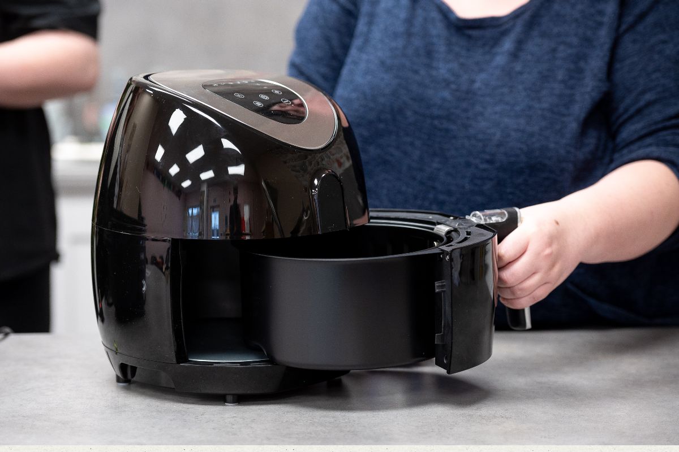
<question>Any idea how far the silver trim on lid at pixel (278, 131) is from the air fryer basket at pixel (373, 295)? I need it in inches. No need to be exact.</question>
<answer>Around 7 inches.</answer>
<question>The air fryer basket is how far from the camera? I need it in inches. No need to be exact.</question>
<answer>Around 42 inches.</answer>
<question>How much distance separates the camera from the air fryer base? I need it in inches. No need to be exact.</question>
<answer>Around 44 inches.</answer>
<question>i need the depth for the air fryer lid at pixel (227, 160)
I need it in inches. No need to be exact.</question>
<answer>Around 42 inches.</answer>
<question>How far away from the viewer does the handle grip sit? I need it in inches. No need to be exact.</question>
<answer>Around 47 inches.</answer>
<question>What depth does the camera see the silver trim on lid at pixel (278, 131) at? I need it in inches. No need to be exact.</question>
<answer>Around 43 inches.</answer>
<question>what is distance of the air fryer at pixel (268, 247) to the camera
I need it in inches. No need to be exact.</question>
<answer>Around 46 inches.</answer>
